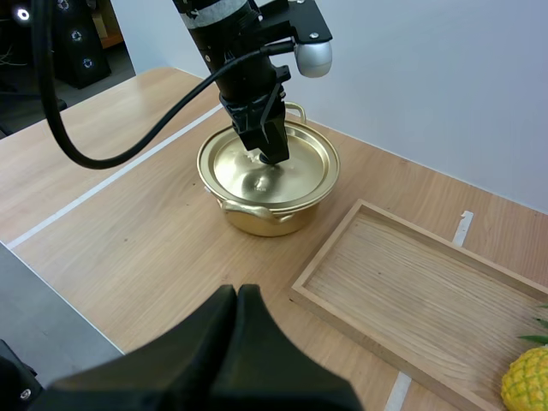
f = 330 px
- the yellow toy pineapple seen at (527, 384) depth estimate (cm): 25.7
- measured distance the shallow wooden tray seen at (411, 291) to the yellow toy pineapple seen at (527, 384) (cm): 12.3
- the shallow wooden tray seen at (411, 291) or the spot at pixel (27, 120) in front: shallow wooden tray seen at (411, 291)
